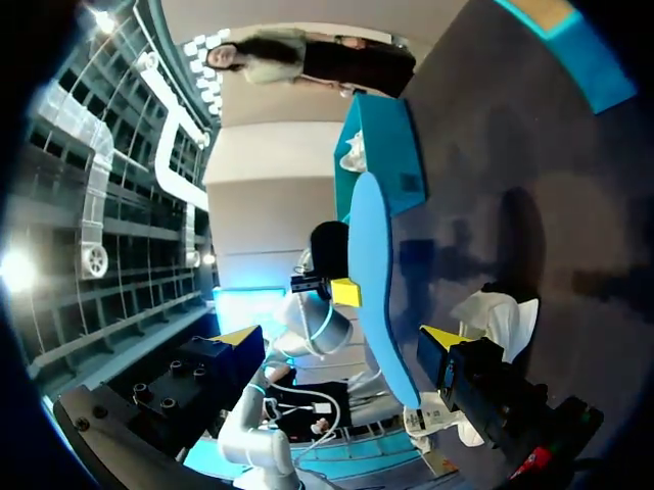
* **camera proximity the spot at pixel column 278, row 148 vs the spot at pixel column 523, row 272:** The spot at pixel column 523, row 272.
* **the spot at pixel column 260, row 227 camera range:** 1.83m.
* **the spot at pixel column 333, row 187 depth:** 1.78m.
